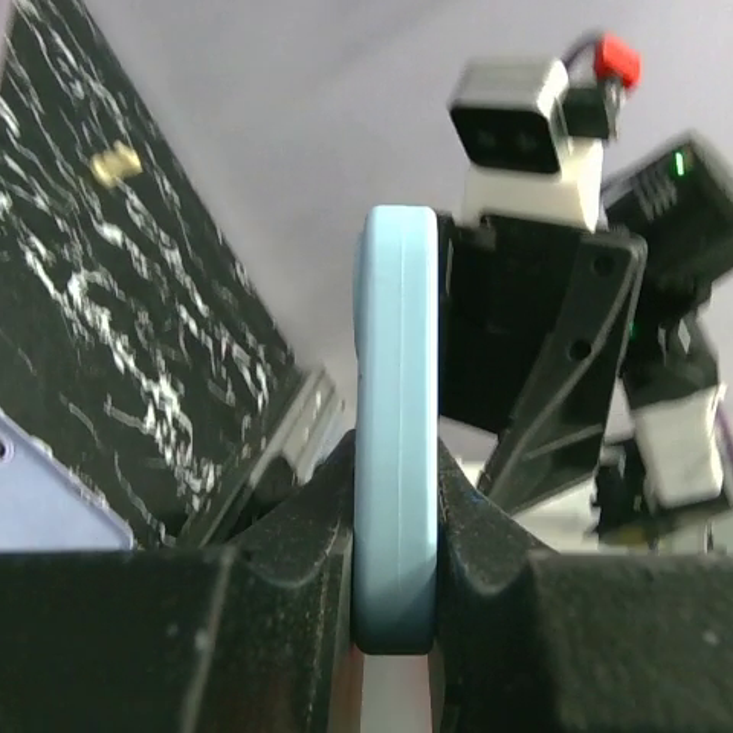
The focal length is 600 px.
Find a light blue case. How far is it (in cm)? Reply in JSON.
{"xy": [396, 266], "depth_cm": 9.6}
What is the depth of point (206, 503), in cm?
53.9
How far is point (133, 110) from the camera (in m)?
0.631
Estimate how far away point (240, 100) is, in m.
0.660
